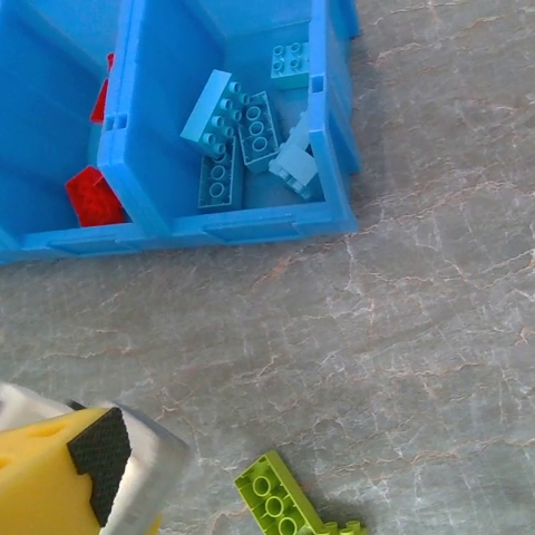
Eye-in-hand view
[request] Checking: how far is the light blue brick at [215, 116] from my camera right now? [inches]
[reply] 13.7 in
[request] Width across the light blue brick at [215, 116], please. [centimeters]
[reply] 3.6 cm
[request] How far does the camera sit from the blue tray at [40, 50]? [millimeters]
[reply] 405 mm
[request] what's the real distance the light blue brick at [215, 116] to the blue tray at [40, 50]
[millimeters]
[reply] 206 mm
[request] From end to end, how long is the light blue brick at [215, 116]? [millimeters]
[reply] 63 mm
